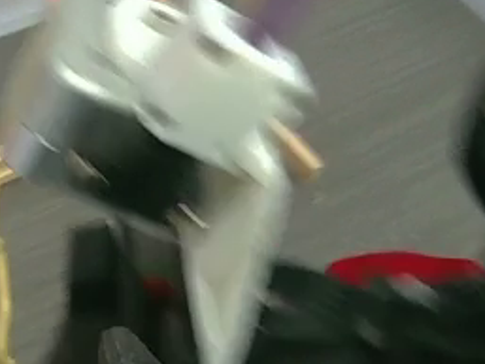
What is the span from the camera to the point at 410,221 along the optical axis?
2.596 ft

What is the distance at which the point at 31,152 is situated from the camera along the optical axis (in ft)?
0.453

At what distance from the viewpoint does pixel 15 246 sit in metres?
0.668

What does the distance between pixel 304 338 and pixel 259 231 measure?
0.048 m

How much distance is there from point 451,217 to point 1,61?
0.452 m

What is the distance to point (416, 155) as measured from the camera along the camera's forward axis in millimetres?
844

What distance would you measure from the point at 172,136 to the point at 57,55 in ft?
0.078

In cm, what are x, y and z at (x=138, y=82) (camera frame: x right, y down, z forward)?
(-1.7, -1.6, 13.4)

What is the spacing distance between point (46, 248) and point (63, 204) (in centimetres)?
4.8

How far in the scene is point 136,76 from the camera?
0.133m

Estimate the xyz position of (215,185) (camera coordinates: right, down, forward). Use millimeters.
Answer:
(-5, 1, 148)

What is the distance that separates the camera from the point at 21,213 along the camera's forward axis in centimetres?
68.8

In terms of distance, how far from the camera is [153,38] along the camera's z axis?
138 millimetres

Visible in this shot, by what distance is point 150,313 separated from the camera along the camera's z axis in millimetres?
181

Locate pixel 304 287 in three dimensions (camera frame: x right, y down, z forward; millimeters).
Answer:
(13, 25, 198)

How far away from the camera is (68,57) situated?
13.3 cm

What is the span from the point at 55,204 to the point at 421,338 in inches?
21.76
